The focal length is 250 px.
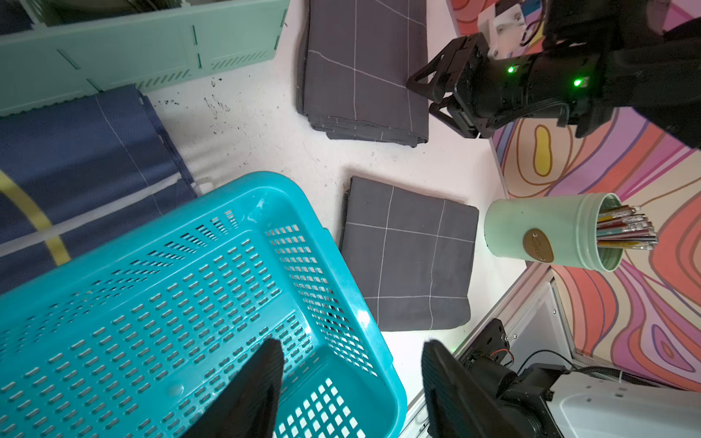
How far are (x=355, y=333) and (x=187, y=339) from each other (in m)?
0.167

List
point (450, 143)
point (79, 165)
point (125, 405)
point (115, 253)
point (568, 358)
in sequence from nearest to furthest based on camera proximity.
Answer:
point (115, 253) < point (79, 165) < point (125, 405) < point (450, 143) < point (568, 358)

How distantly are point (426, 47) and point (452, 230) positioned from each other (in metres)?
0.269

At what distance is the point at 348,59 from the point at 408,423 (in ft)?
1.603

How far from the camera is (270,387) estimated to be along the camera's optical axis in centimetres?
8.4

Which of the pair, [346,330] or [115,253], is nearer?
[115,253]

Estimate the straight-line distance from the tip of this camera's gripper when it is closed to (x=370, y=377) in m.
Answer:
0.192

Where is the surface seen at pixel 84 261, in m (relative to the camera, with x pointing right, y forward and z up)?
(-0.150, 0.138, -0.024)

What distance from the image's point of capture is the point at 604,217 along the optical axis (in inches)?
13.66

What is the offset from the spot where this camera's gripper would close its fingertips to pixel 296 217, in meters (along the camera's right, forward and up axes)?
(-0.044, 0.103, 0.049)

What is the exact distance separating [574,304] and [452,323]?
1.248 ft

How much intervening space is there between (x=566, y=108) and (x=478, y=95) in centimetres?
8.3

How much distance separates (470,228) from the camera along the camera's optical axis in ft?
1.331

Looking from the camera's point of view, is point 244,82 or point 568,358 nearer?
point 244,82

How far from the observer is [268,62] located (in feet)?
0.928

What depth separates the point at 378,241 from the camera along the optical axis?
330mm

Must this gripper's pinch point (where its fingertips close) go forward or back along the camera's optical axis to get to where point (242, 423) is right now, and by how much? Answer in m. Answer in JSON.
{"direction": "back", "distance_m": 0.031}

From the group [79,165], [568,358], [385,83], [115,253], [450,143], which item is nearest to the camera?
[115,253]

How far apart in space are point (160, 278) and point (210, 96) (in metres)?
0.177

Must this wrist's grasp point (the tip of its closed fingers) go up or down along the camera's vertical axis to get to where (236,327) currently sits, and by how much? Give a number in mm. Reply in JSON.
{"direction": "down", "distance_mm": 62}

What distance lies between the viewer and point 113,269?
15.1 cm

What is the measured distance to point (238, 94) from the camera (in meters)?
0.268

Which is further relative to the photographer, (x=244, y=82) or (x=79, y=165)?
(x=244, y=82)

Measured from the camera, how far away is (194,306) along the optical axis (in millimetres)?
246

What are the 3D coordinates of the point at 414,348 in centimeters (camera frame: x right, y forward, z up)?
(9.8, 37.7, -19.1)

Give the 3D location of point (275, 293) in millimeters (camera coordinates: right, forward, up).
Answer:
(-86, 281, -84)

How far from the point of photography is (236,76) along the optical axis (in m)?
0.267
